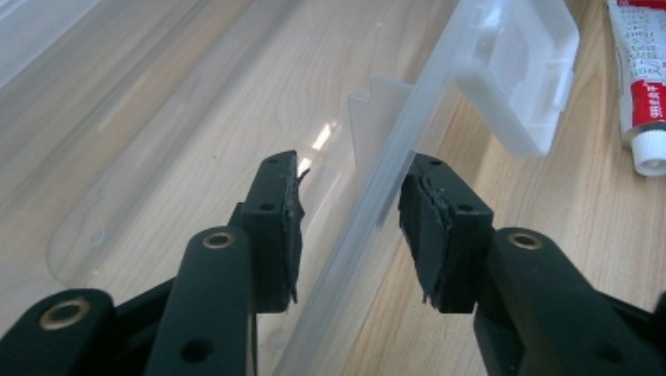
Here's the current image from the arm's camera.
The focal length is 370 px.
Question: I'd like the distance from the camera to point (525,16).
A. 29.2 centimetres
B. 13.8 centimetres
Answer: B.

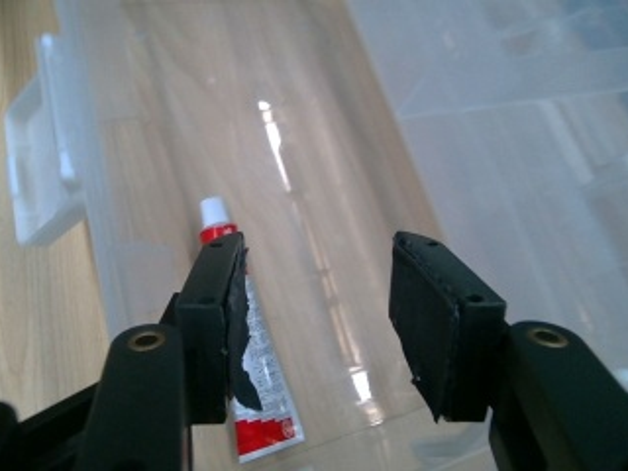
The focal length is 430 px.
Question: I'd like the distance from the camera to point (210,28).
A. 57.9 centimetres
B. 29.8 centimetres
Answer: B.

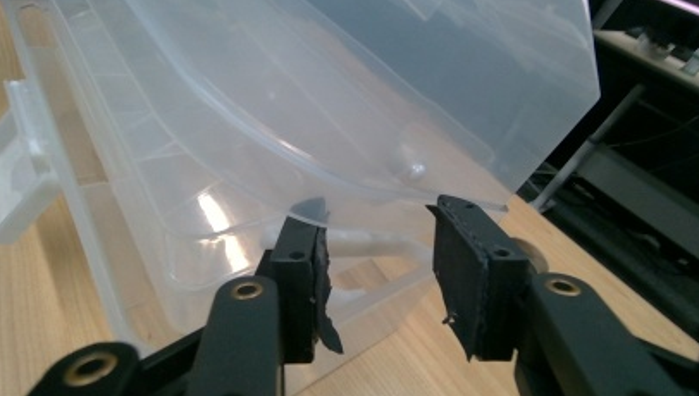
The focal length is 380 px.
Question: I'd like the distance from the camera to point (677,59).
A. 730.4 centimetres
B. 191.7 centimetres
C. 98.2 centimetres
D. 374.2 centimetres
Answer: C.

